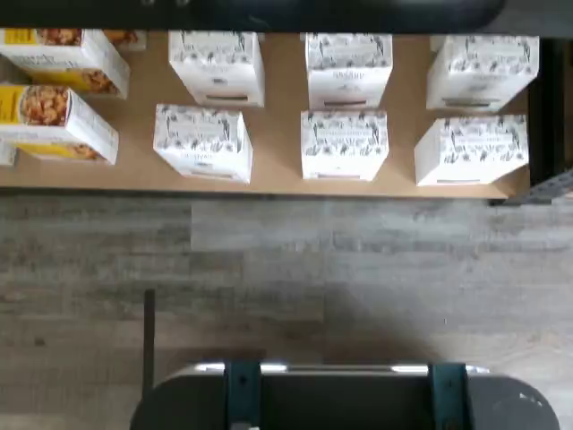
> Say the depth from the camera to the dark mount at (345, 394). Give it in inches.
25.1in
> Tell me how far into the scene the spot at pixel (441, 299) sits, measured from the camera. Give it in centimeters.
98.4cm
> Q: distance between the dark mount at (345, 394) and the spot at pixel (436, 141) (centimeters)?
37.8cm
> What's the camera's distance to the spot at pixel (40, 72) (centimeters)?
86.9cm
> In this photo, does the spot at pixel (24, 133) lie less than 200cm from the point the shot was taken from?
Yes
